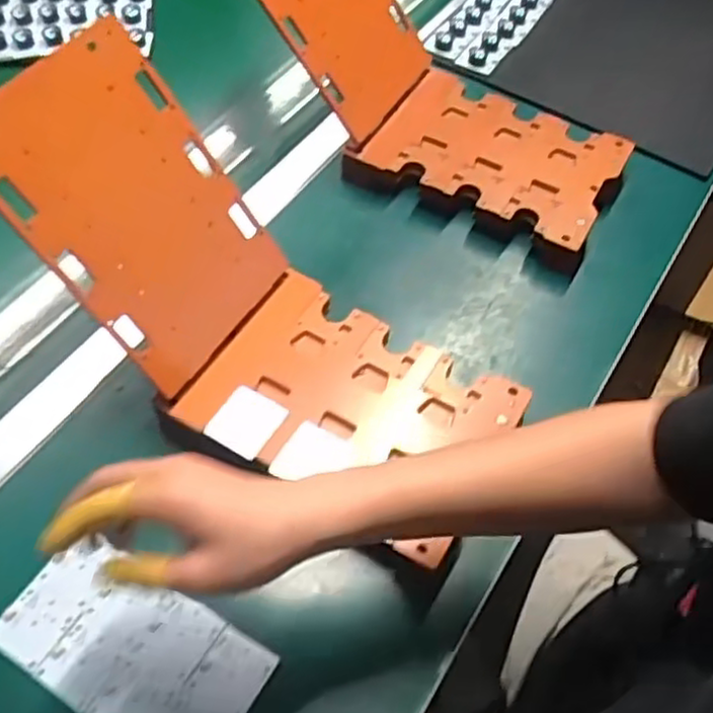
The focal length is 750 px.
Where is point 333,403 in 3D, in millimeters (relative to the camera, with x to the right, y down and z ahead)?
(-18, 37, 584)

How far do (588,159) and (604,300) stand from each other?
152mm

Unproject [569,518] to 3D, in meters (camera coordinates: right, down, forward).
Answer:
(0.127, 0.096, 0.446)

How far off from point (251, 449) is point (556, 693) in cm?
29.5

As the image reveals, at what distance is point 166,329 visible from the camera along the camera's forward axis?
568 mm

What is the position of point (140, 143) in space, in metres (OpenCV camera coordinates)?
(-0.159, -0.156, 0.550)

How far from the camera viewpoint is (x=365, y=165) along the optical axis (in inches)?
28.51

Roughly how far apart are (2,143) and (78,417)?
0.213 metres

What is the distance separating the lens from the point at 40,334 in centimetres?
64.4

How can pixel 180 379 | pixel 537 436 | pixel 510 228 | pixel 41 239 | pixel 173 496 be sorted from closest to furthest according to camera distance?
pixel 173 496 → pixel 537 436 → pixel 41 239 → pixel 180 379 → pixel 510 228

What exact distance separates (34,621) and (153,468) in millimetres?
194

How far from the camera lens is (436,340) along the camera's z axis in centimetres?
66.3

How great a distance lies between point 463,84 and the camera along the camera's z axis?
79.3 centimetres

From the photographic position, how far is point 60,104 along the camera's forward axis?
1.643ft

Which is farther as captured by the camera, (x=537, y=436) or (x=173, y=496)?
(x=537, y=436)

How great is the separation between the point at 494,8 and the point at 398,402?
0.558 m

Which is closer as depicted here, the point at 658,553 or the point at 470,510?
the point at 470,510

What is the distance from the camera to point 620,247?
69.7 centimetres

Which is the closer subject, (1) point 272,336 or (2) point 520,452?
(2) point 520,452

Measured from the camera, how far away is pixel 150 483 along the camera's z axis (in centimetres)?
40.1

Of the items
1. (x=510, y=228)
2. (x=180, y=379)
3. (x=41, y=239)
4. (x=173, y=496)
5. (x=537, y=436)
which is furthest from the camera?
(x=510, y=228)

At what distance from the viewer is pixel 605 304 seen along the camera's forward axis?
2.208 ft

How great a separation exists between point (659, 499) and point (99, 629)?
37.6 cm
